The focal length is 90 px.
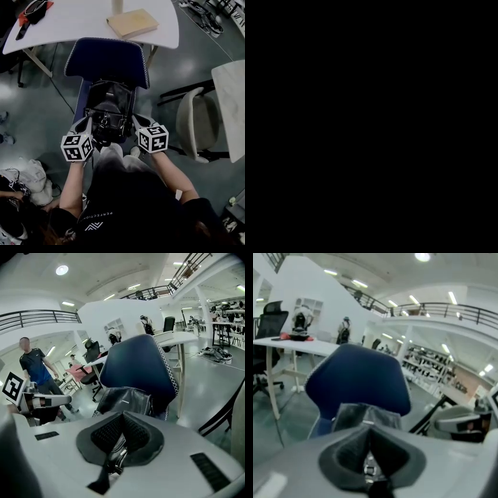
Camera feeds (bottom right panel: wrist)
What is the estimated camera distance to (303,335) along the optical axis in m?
0.56

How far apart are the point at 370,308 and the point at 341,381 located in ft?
18.84

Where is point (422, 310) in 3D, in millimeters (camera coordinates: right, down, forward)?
(2195, -3002, 3423)

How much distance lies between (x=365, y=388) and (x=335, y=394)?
129 mm

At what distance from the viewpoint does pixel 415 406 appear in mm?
1966

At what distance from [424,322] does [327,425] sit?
169.31 inches

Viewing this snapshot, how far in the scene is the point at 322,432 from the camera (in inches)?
12.62

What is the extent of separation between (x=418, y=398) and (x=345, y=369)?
262.4cm

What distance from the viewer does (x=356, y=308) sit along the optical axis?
118.42 inches

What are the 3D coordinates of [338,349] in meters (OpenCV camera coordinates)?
(-0.152, -0.110, 0.344)

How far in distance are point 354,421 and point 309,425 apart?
2.690 ft

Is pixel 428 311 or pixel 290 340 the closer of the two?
pixel 290 340

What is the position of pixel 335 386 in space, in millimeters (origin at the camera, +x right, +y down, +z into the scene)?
(-160, 44, 331)

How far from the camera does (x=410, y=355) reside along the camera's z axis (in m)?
4.03

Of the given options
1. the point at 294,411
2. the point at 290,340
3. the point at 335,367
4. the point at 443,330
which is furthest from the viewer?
the point at 443,330

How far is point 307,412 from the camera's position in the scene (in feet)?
2.57

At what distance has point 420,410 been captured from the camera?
1879 mm

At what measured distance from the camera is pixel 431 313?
315.7 centimetres

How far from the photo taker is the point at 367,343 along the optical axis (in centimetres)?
60.1

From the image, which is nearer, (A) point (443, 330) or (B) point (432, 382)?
(A) point (443, 330)

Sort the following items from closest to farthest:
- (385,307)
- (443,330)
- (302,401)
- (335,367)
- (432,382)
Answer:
(335,367) < (302,401) < (443,330) < (432,382) < (385,307)

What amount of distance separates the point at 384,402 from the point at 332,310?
353.5 cm

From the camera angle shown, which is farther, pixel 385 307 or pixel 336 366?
pixel 385 307
